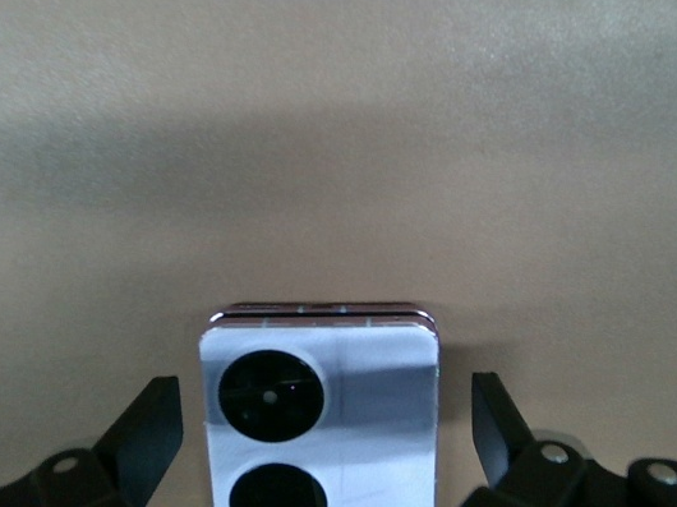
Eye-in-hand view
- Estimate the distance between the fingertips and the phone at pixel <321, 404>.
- 1.5 centimetres
